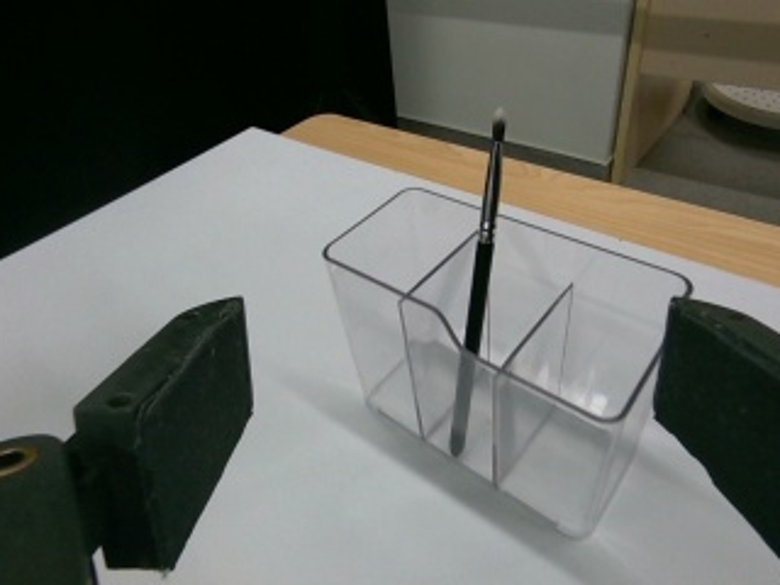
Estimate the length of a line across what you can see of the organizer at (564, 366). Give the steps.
Real span ≈ 11.0 cm
Edges: (444, 453), (523, 225)
Span in the image = √((523 - 444)² + (453 - 225)²) = 241 px
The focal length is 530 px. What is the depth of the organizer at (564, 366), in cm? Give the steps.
Distance = focal length · real span / span in the image = 530 · 11.0 / 241 = 24.2 cm
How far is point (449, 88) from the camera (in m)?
1.589
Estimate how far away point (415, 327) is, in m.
0.201
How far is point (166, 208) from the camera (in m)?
0.461
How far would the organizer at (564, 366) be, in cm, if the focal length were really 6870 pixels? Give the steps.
Distance = focal length · real span / span in the image = 6870 · 11.0 / 241 = 313.6 cm
